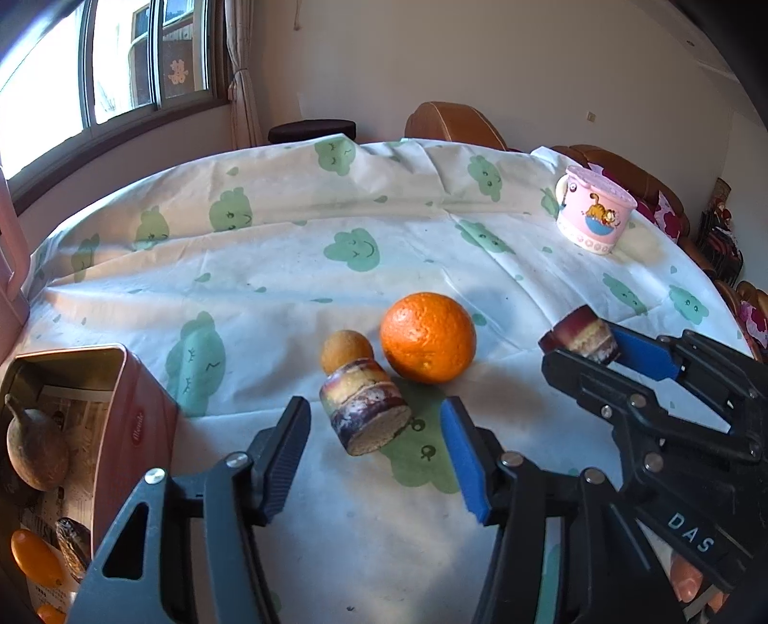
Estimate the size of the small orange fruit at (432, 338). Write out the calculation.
True size ≈ 4.4 cm
Edges: (380, 338), (475, 338)
Size in pixels = 475 - 380 = 95 px
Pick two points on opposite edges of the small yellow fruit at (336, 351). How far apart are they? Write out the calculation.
True size ≈ 2.4 cm
Edges: (320, 357), (368, 340)
Size in pixels = √((368 - 320)² + (357 - 340)²) = 51 px
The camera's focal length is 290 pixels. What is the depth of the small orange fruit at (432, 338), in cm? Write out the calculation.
Depth = focal length × true size / size in pixels = 290 × 4.4 / 95 = 13.4 cm
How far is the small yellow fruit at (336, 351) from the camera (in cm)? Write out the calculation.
Depth = focal length × true size / size in pixels = 290 × 2.4 / 51 = 13.6 cm
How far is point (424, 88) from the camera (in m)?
1.631
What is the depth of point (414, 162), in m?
0.281
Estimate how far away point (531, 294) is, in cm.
19.7
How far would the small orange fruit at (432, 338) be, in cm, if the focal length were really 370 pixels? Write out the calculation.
Depth = focal length × true size / size in pixels = 370 × 4.4 / 95 = 17.1 cm
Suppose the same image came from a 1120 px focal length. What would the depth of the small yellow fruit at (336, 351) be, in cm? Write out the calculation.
Depth = focal length × true size / size in pixels = 1120 × 2.4 / 51 = 52.7 cm
